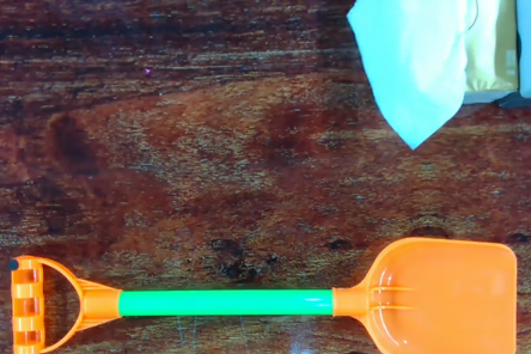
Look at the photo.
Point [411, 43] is 61 millimeters above the table.
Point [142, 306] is 24 millimeters above the table.
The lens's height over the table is 444 millimeters.
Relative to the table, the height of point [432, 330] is 25 millimeters.
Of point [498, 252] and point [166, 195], point [498, 252] is higher.
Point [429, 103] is 68 millimeters above the table.
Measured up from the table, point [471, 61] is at 56 millimeters.
